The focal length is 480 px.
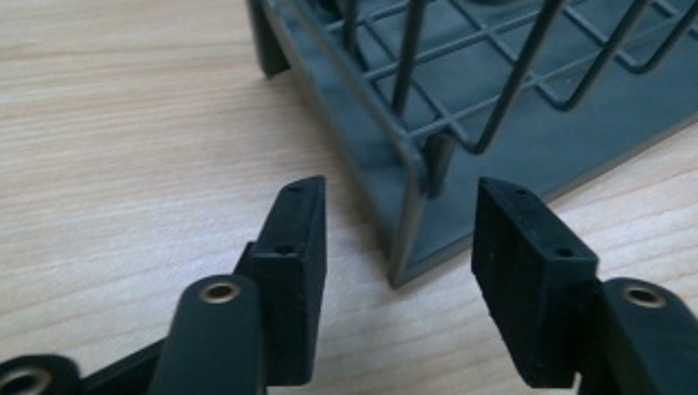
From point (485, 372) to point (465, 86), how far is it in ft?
0.264

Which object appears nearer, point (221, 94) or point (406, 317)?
point (406, 317)

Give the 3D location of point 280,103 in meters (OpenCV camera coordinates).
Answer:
(-0.024, -0.034, 0.169)

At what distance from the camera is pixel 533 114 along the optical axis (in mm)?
144

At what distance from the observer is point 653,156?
0.165 metres

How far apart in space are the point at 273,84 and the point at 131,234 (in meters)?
0.072

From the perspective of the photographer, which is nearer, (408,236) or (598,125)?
(408,236)

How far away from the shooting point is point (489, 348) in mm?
131

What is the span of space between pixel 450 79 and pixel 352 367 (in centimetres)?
8.6

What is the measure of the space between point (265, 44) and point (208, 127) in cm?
3.5

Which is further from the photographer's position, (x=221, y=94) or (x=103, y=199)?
(x=221, y=94)

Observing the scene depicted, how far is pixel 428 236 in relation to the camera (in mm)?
126

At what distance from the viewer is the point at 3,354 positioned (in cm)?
12.5

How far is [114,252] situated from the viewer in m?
0.140

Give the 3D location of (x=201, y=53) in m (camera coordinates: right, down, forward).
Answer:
(-0.056, -0.055, 0.179)

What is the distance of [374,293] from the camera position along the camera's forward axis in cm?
13.7

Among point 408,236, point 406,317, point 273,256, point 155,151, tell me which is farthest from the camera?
point 155,151

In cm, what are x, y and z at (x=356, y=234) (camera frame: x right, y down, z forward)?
(0.2, 1.1, 14.6)

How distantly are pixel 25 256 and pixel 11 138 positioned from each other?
0.147ft

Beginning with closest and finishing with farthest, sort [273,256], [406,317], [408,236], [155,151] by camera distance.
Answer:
[273,256] < [408,236] < [406,317] < [155,151]

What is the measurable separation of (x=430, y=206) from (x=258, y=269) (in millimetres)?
61

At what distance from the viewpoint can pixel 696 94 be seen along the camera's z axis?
0.163 m

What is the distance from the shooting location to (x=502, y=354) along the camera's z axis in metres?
0.130
